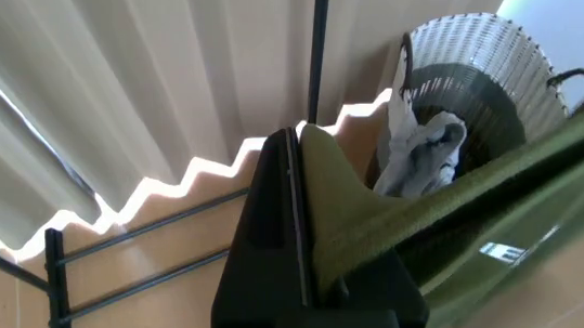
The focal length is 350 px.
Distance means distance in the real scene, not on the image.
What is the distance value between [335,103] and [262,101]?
251 mm

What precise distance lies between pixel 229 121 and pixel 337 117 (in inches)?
15.70

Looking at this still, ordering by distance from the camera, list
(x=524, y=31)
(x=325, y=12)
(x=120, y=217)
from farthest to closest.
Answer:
(x=120, y=217)
(x=524, y=31)
(x=325, y=12)

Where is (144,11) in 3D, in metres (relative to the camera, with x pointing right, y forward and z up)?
(-0.280, 0.651, 0.291)

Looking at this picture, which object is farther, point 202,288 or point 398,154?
point 202,288

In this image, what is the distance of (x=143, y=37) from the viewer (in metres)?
0.701

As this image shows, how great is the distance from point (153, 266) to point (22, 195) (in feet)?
1.262

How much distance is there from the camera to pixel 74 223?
101.8cm

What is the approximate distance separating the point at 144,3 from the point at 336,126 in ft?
2.469

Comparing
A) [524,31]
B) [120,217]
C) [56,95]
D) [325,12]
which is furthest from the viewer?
[120,217]

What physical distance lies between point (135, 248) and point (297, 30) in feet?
2.421

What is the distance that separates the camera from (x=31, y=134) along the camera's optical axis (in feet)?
2.341

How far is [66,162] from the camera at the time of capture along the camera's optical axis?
810 millimetres

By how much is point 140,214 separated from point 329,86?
0.686 m

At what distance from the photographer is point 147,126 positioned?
0.834 m

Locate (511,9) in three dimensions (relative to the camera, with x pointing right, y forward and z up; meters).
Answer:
(0.695, 1.149, 0.492)

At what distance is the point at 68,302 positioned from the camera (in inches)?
35.55

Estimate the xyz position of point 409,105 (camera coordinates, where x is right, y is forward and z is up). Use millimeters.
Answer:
(228, 705, 115)

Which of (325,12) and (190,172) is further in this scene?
(190,172)

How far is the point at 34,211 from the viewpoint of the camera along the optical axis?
3.061 ft

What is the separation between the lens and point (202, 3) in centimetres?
66.4

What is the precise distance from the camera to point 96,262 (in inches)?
37.93

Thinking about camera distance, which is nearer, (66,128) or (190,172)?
(66,128)
